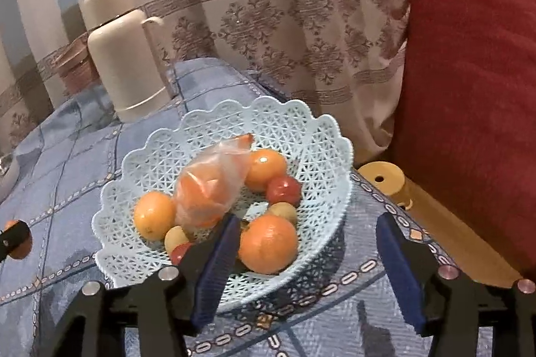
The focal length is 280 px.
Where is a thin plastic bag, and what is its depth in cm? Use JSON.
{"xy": [208, 185], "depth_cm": 19.2}
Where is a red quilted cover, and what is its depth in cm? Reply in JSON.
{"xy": [505, 127], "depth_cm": 68.4}
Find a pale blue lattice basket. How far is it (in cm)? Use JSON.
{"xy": [314, 148], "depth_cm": 24.2}
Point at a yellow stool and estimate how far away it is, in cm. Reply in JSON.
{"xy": [388, 179], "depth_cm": 104.5}
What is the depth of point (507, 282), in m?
0.700
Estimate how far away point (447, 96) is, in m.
0.862
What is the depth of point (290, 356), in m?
0.130
